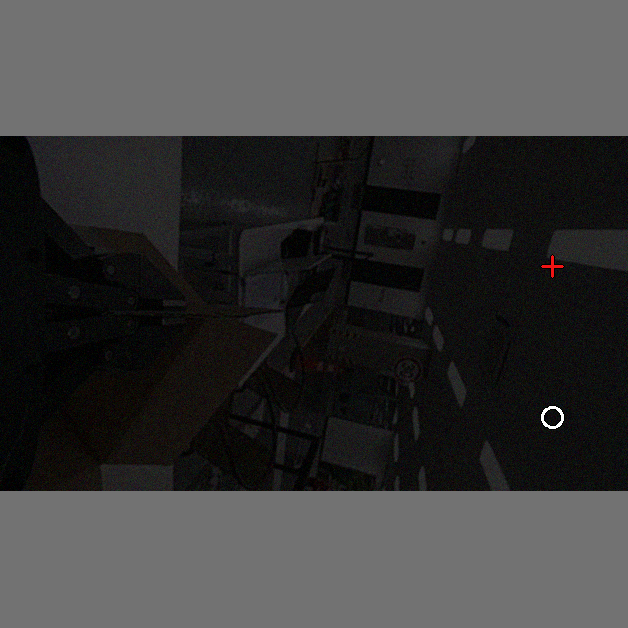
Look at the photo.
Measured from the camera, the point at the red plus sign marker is 9.8 feet away.
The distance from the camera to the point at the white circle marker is 8.3 feet.
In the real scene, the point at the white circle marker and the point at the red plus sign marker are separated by 4.6 feet, point to point.
